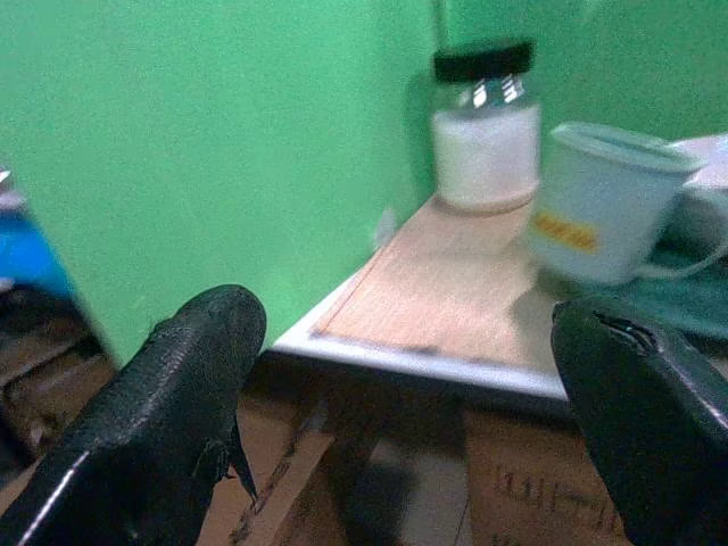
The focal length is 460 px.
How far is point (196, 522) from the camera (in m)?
0.070
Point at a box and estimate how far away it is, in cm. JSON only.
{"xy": [537, 488], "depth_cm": 49.3}
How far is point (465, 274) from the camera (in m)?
0.373
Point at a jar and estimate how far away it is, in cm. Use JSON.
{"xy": [486, 120], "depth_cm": 42.4}
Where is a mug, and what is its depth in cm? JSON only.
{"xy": [615, 221], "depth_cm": 25.6}
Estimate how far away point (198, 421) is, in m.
0.069
